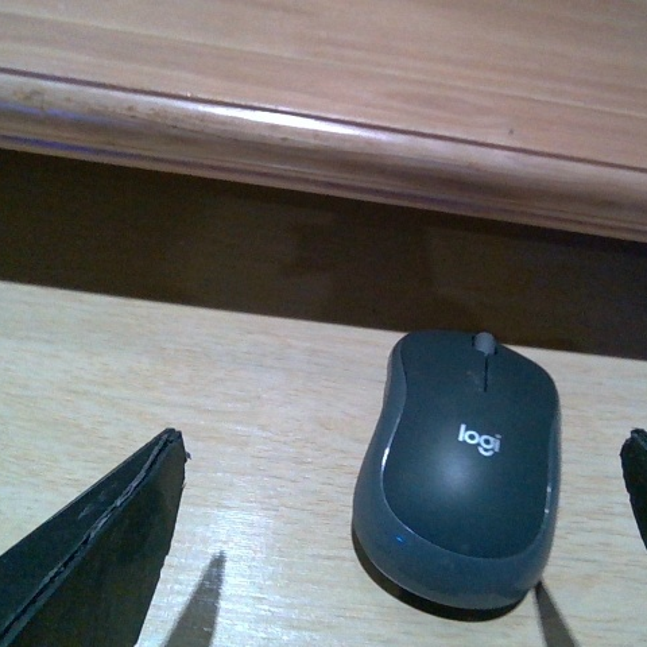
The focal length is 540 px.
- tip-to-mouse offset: Right: 17 mm, then down: 36 mm, then forward: 19 mm
